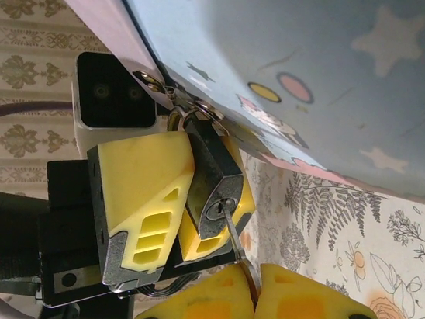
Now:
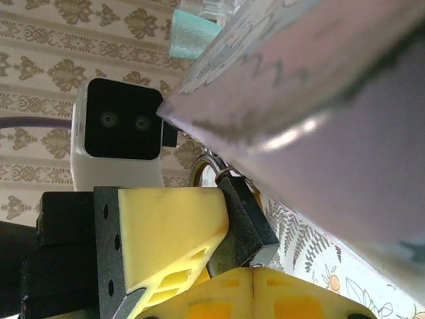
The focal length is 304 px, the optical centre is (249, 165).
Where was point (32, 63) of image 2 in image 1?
[55, 68]
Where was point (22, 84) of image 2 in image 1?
[49, 90]
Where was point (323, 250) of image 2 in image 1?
[345, 225]
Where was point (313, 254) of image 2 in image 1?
[336, 231]
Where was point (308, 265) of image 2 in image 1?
[331, 242]
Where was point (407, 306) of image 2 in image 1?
out of view
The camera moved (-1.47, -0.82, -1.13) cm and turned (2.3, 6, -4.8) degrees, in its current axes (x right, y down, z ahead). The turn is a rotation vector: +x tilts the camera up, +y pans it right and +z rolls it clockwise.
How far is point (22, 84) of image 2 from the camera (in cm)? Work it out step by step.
Same point in image 1: (49, 90)
Lens distortion: small
Corrected for the turn = (49, 90) rotated by (-2.3, -6, 4.8) degrees = (10, 79)
Disparity in x = 10 - 22 = -12 px
Pixels from centre = 10 - 249 = -239 px
Depth = (focal length * move right - pixels from centre * move ahead) / disparity = (304 * (-1.47) - (-239) * (-1.13)) / (-12) = (-446.88 - 270.07) / (-12) = -716.95 / (-12) = 59.7 cm
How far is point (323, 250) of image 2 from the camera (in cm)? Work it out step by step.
Same point in image 1: (345, 225)
Lens distortion: small
Corrected for the turn = (345, 225) rotated by (-2.3, -6, 4.8) degrees = (306, 242)
Disparity in x = 306 - 323 = -17 px
Pixels from centre = 306 - 249 = 57 px
Depth = (focal length * move right - pixels from centre * move ahead) / disparity = (304 * (-1.47) - 57 * (-1.13)) / (-17) = (-446.88 - (-64.41)) / (-17) = -382.47 / (-17) = 22.5 cm
